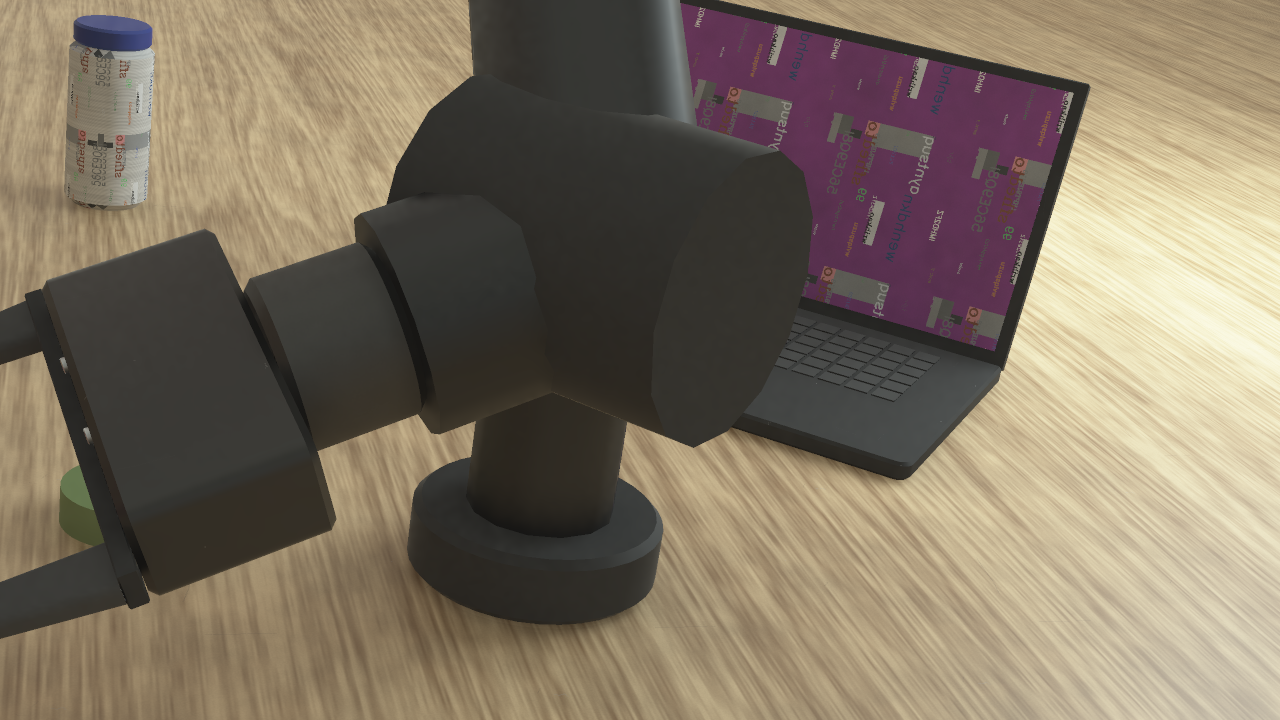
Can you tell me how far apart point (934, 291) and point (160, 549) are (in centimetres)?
87.0

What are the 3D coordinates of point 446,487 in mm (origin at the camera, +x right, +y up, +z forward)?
(-97, -64, 881)

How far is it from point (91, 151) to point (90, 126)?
19 millimetres

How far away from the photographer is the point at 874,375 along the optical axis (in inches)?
47.18

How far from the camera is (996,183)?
1.268 meters

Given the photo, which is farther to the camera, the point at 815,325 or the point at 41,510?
the point at 815,325

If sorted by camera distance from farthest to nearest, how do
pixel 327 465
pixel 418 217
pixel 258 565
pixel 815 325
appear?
pixel 815 325, pixel 327 465, pixel 258 565, pixel 418 217

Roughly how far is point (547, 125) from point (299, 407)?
0.115 meters

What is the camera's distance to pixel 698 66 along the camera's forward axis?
4.446ft

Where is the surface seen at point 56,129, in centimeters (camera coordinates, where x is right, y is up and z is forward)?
(-49.8, 19.7, 150.1)

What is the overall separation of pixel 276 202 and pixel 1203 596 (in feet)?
2.560

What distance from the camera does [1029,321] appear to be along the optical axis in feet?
4.620

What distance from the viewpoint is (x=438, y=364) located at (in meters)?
0.521

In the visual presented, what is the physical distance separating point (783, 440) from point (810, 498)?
0.075m

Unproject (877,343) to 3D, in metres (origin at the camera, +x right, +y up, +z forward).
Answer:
(0.170, 0.012, 1.260)

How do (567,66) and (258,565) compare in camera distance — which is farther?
(258,565)

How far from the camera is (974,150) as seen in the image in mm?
1275

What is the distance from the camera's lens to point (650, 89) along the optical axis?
0.564m

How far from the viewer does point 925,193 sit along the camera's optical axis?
1285mm

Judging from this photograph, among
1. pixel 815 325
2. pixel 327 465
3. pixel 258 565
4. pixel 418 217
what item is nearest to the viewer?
pixel 418 217

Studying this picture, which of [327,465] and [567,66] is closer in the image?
[567,66]

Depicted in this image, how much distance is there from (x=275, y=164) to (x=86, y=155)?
0.228 meters

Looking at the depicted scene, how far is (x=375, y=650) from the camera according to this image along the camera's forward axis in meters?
0.794
